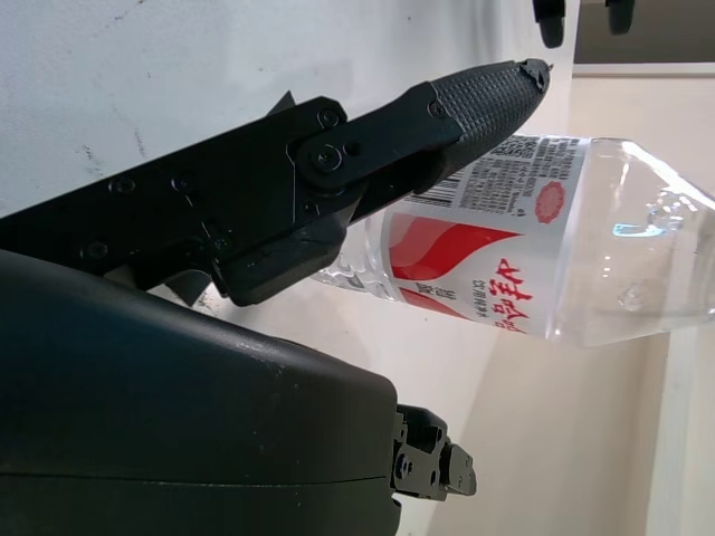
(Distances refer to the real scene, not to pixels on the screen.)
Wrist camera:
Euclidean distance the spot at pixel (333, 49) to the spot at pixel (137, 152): 108 mm
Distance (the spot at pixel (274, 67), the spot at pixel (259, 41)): 11 mm
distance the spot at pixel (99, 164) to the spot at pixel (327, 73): 113 mm
